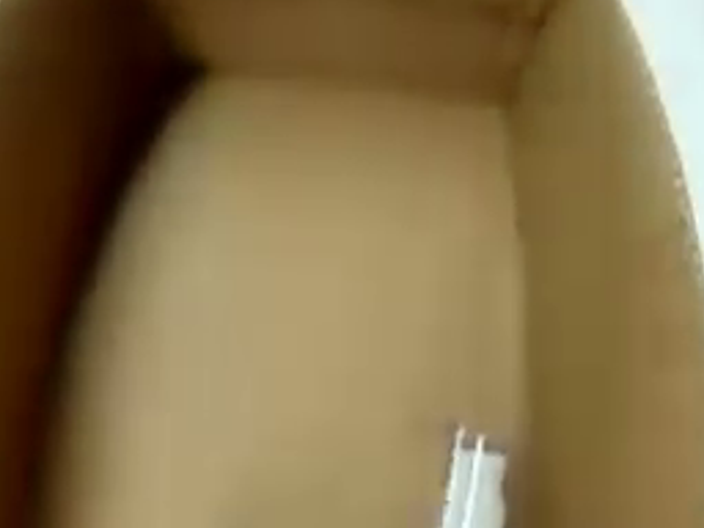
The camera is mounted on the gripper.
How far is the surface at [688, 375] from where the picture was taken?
0.098 m

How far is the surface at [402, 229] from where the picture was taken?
0.194 m

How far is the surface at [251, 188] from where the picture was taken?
0.196 m

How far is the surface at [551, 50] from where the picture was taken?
0.178 m

